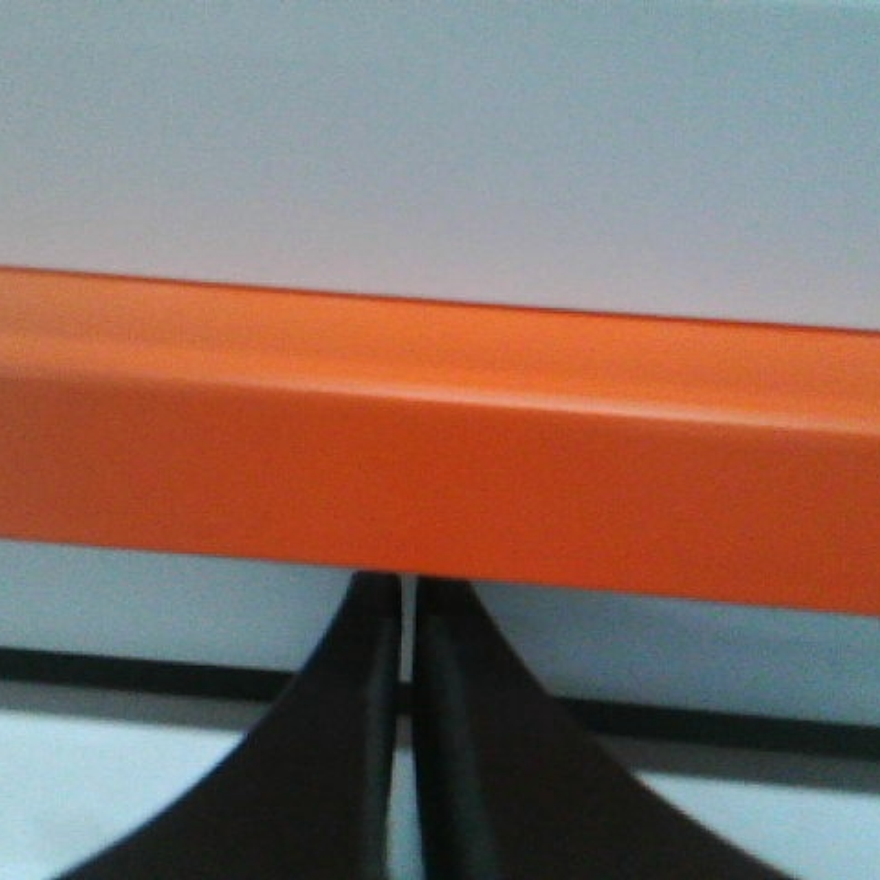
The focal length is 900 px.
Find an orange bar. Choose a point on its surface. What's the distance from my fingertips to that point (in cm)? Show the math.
Where the fingertips would meet: at (413, 637), depth ~ 12.0 cm
Orange bar: at (706, 459), depth ~ 8.7 cm
Forward = object depth - fingertip depth = 8.7 - 12.0 = -3.3 cm
Right of the fingertips ~ 2.8 cm
Down from the fingertips ~ -2.6 cm
Straight-line distance = sqrt(forward**2 + right**2 + down**2) = sqrt((-3.3)**2 + 2.8**2 + (-2.6)**2) = 5.0 cm
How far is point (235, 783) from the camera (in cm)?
7.0
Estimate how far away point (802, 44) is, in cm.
10.2
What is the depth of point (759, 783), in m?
0.142
